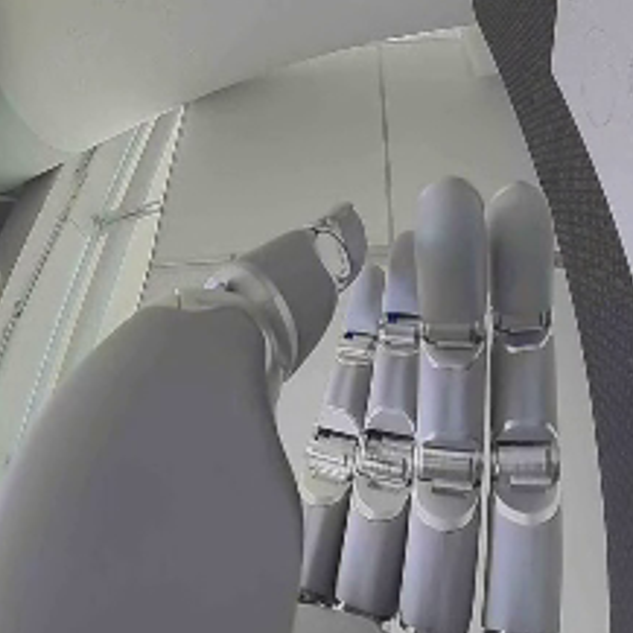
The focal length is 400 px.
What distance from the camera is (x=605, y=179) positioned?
0.267m

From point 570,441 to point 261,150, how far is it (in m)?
1.144

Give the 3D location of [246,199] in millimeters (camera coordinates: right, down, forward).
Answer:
(-220, -304, 1257)

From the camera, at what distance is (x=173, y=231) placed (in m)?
1.300

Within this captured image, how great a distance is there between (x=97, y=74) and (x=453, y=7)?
1.011 metres

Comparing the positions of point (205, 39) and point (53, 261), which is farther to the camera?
point (53, 261)

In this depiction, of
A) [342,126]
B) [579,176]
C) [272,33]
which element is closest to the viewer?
[579,176]

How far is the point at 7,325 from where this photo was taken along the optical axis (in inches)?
48.68

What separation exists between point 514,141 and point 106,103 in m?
1.247

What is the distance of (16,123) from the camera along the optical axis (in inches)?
44.40

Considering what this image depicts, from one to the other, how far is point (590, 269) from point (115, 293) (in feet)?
5.514

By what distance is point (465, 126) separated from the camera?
3.760 feet

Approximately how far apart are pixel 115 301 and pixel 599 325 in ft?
5.420

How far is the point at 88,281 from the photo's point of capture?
1635 mm

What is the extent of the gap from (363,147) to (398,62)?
34.7 centimetres

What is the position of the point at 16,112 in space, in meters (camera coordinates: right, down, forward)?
(-1.039, -0.625, 1.105)

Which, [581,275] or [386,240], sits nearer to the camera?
[581,275]

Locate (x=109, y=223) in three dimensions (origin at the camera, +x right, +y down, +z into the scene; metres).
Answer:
(-0.988, -0.385, 1.746)

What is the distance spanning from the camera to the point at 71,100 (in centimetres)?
108.6

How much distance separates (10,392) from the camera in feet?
4.104

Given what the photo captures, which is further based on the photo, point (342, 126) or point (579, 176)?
point (342, 126)

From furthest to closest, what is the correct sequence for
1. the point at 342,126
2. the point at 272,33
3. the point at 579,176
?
the point at 342,126 > the point at 272,33 > the point at 579,176

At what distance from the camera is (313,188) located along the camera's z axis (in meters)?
1.199
